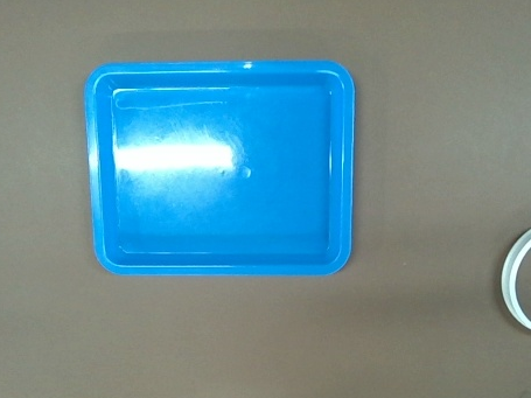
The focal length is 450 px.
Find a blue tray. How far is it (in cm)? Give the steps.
Location: (221, 160)
Opposite edges: (90, 167), (351, 167)
Span in pixels = 351 - 90 = 261 px
Real span ~ 33.3 cm
Depth = focal length * real span / span in pixels = 450 * 33.3 / 261 = 57.4 cm
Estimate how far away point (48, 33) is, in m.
0.571
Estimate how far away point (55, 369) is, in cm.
64.8
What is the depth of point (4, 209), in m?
0.610
